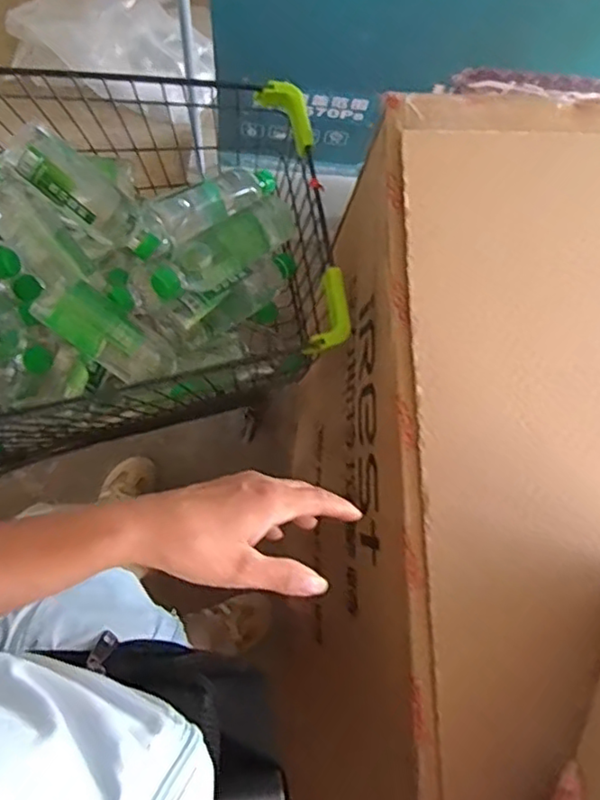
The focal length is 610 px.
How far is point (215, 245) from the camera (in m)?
0.712
